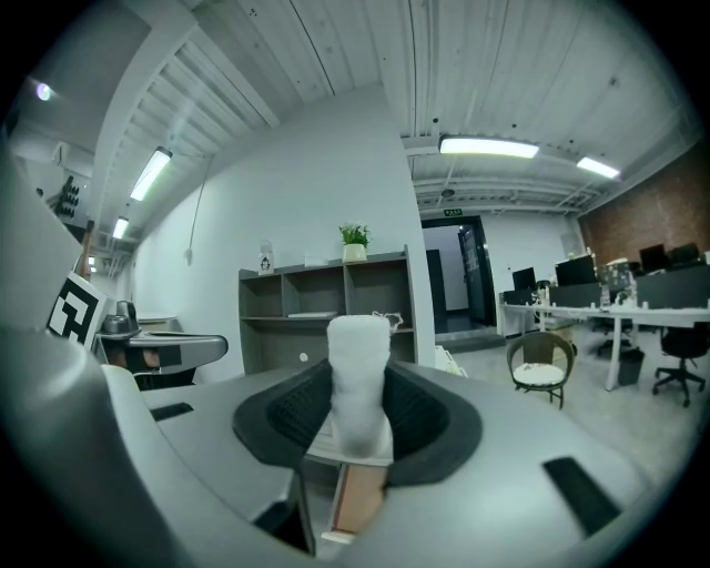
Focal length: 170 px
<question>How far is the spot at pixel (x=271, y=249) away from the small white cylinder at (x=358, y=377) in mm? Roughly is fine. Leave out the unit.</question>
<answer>929</answer>
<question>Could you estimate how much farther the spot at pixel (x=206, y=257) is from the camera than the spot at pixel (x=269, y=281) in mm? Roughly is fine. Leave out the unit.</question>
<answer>240</answer>
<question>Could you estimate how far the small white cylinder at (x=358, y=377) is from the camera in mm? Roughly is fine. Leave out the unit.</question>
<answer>86</answer>
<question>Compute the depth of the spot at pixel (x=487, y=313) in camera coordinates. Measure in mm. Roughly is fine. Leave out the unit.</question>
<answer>2845</answer>
